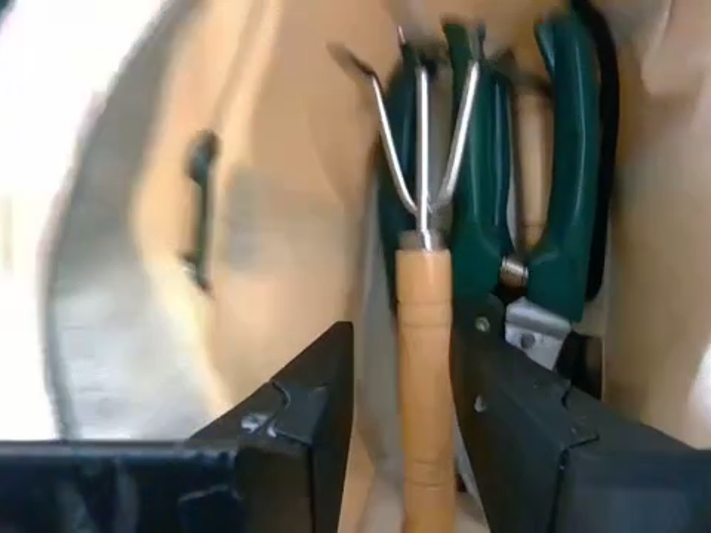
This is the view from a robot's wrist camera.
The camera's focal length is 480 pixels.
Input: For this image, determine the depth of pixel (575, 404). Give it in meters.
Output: 0.066 m
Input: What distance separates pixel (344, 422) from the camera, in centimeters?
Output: 8.9 cm
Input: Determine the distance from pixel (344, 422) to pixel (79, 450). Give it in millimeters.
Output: 59 mm
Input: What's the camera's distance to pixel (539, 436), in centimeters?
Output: 6.2 cm
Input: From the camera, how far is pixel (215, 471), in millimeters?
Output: 35 mm
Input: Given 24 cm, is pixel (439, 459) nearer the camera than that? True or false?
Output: True
